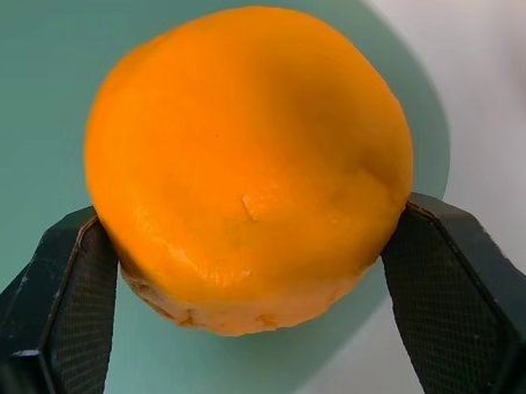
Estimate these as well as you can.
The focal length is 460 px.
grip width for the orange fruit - 5.9 cm
